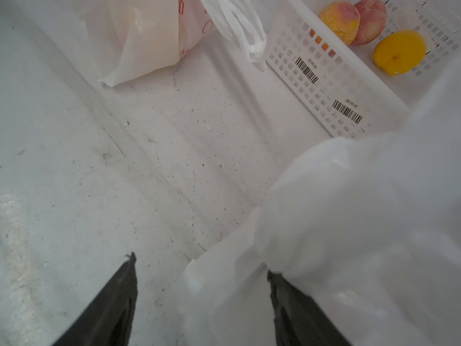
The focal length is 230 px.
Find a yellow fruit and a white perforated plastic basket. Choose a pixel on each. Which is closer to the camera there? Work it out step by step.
Yellow fruit: pixel (399, 51), depth ≈ 38.2 cm
White perforated plastic basket: pixel (359, 101), depth ≈ 24.9 cm
Compare the depths: 24.9 < 38.2
Closer to the camera: white perforated plastic basket
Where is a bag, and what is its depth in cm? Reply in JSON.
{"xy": [124, 12], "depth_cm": 20.6}
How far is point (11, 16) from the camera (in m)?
0.261
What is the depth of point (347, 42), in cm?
36.7
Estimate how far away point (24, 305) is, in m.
0.159
